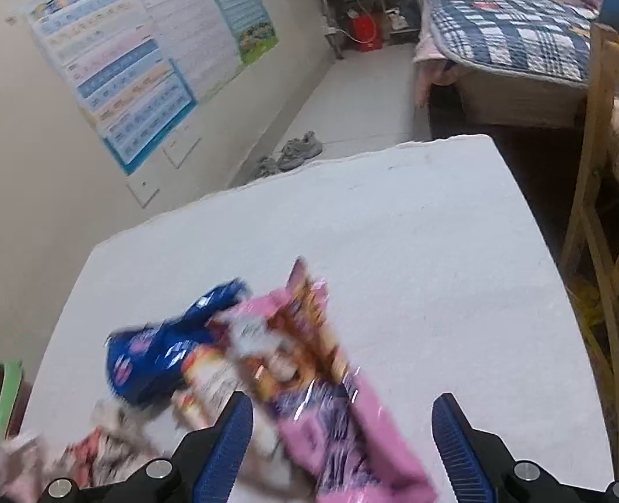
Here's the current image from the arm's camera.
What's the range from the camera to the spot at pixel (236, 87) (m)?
Approx. 1.268 m.
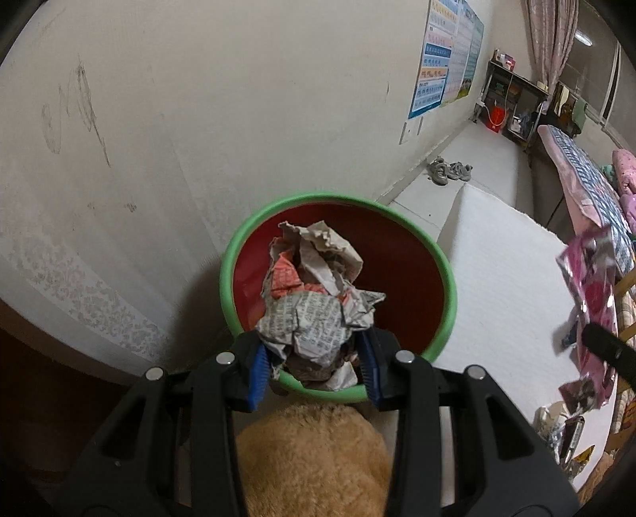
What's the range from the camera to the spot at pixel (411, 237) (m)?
Approx. 0.288 m.
